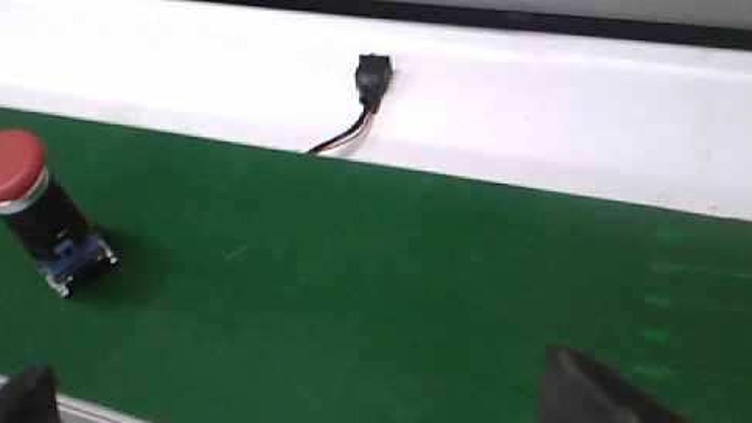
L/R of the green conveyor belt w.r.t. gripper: Right.
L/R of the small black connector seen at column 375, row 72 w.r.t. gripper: Right.
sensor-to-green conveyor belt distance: 31.4 cm.
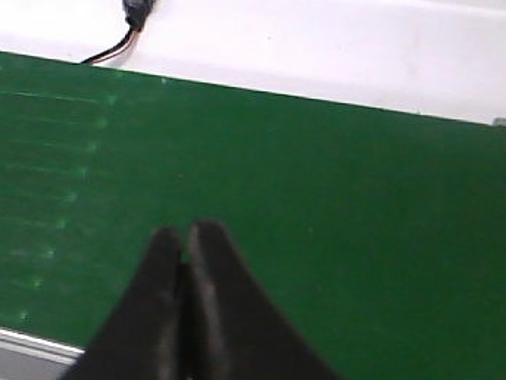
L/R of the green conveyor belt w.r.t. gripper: Right.
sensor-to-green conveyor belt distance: 30.4 cm.
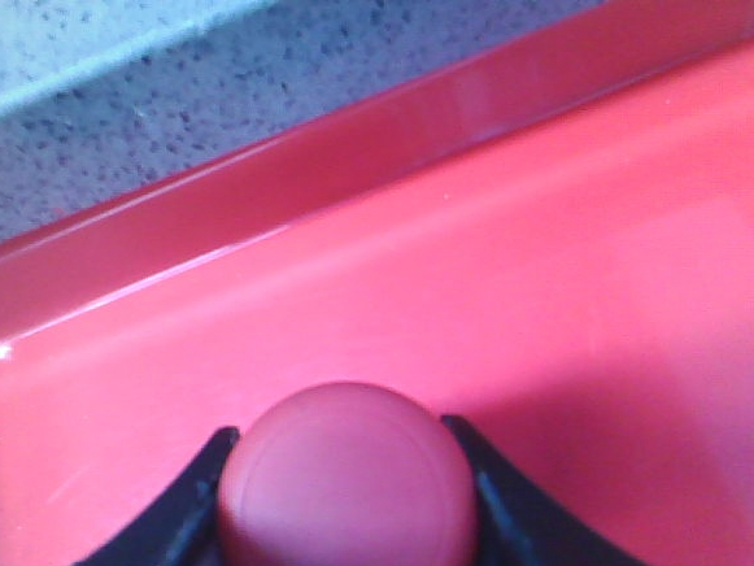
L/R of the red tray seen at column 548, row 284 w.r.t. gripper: Right.
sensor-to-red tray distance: 18.9 cm.
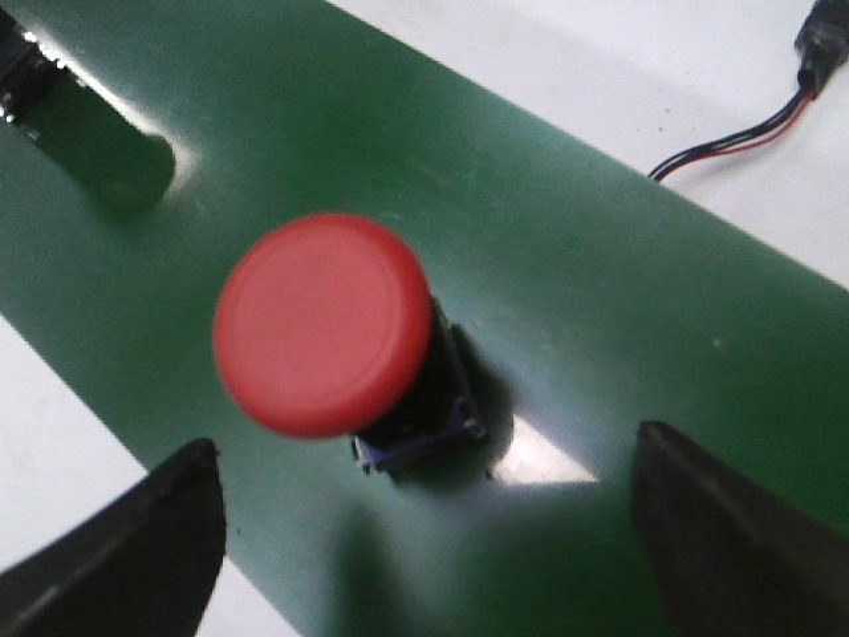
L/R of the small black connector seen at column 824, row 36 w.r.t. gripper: Right.
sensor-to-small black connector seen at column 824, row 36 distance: 24.4 cm.
